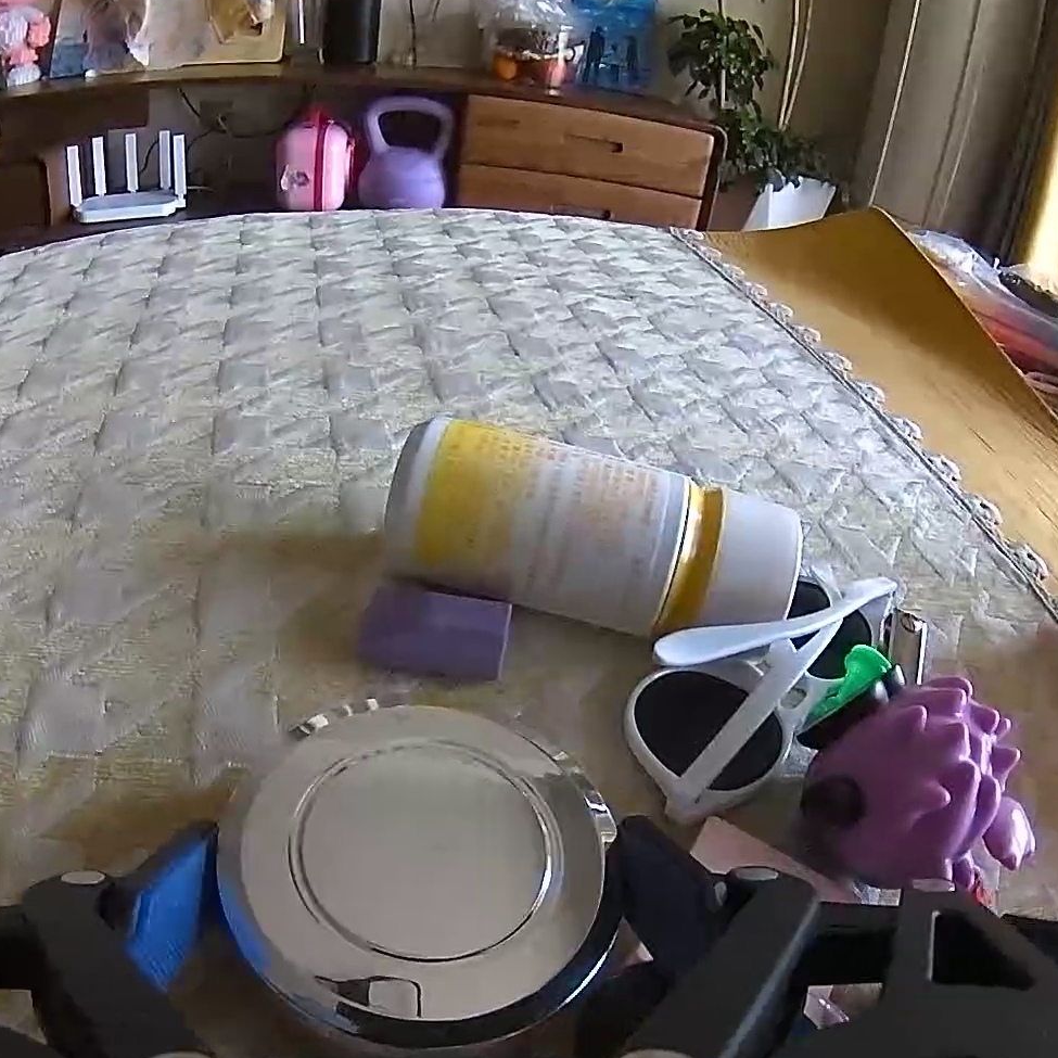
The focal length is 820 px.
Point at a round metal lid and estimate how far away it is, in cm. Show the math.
Pixel: (412, 878)
Endpoints: (218, 857), (615, 895)
Span in the image = √((615 - 218)² + (895 - 857)²) = 399 px
Real span ≈ 6.9 cm
Depth = focal length · real span / span in the image = 820 · 6.9 / 399 = 14.2 cm
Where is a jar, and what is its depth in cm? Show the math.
Pixel: (491, 511)
Endpoints: (390, 487), (794, 587)
Span in the image = √((794 - 390)² + (587 - 487)²) = 416 px
Real span ≈ 10.6 cm
Depth = focal length · real span / span in the image = 820 · 10.6 / 416 = 20.9 cm
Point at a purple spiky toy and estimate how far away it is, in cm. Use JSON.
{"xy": [906, 790], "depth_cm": 14.5}
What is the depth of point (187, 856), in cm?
12.7
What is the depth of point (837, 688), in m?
0.207
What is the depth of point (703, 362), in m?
0.369
